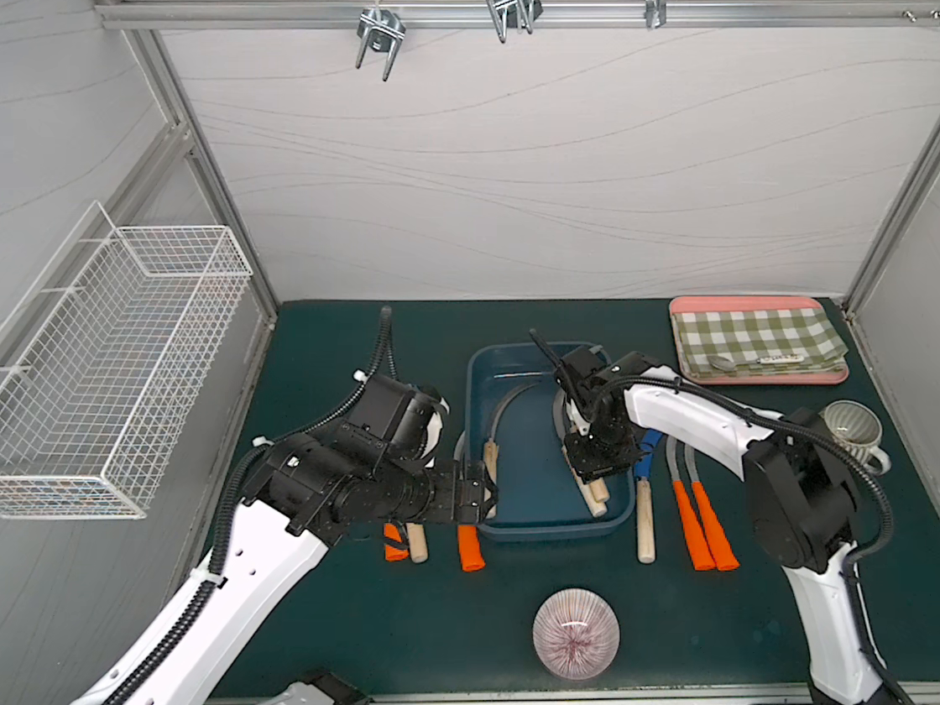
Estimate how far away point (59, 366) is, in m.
0.678
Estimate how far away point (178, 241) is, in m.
0.782
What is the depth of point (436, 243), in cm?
114.6
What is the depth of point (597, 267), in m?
1.204
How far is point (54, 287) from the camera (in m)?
0.700
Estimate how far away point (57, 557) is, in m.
0.711
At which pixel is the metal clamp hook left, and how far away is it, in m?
(379, 28), 0.813 m
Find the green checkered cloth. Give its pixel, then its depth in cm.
(733, 343), 116.8 cm
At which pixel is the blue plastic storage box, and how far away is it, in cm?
(514, 405), 107.9 cm
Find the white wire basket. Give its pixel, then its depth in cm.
(82, 396), 69.7 cm
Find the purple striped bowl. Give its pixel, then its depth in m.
(577, 632), 0.825 m
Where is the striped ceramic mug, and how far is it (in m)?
(856, 426), 1.025 m
